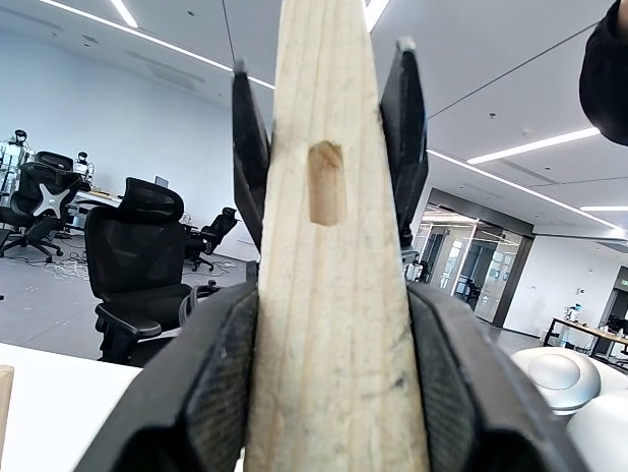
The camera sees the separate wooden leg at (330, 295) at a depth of 0.08 m.
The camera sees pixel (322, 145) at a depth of 0.10 m.
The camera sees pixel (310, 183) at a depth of 0.09 m.
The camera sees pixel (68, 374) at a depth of 0.53 m.
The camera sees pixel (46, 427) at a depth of 0.41 m.
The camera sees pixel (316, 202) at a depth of 0.09 m.
